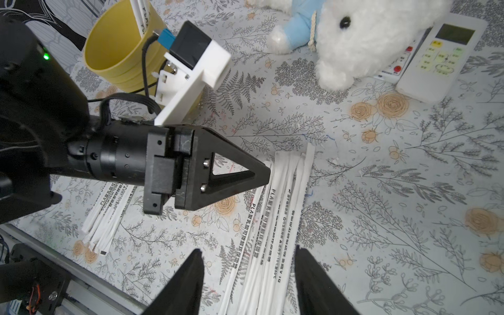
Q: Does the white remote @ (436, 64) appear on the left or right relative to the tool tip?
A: Right
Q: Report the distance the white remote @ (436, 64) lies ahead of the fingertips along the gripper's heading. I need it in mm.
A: 207 mm
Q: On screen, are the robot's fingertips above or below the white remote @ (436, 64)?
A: Below
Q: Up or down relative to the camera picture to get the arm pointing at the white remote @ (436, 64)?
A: Up
